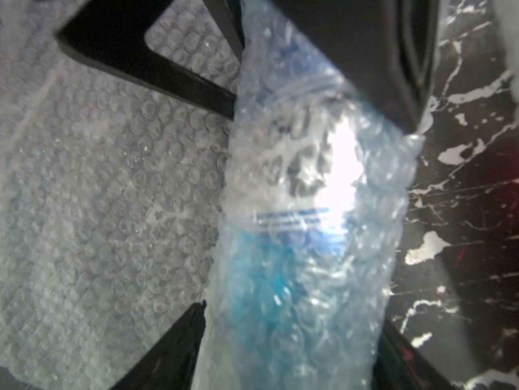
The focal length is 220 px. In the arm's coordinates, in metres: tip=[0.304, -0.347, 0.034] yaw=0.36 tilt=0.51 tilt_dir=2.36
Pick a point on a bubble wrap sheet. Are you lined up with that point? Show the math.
Bubble wrap sheet: pixel (108, 157)
Going straight down, the gripper lands at: (293, 290)
Error right in the image ≈ -0.118 m
Error up in the image ≈ 0.070 m
Image right, in the arm's axes = (cos(yaw), sin(yaw)) = (cos(0.36), sin(0.36)) = (0.936, 0.352)
Image up, in the arm's axes = (-sin(yaw), cos(yaw)) = (-0.352, 0.936)
Move = error right × image right + error up × image up = -0.118 × (0.936, 0.352) + 0.070 × (-0.352, 0.936) = (-0.135, 0.024) m
Goal = tip + move = (0.304, -0.347) + (-0.135, 0.024) = (0.169, -0.323) m
Length of the move = √((-0.135)² + 0.024²) = 0.137 m
Lined up (within 0.02 m)? 0.137 ≥ 0.02, so no
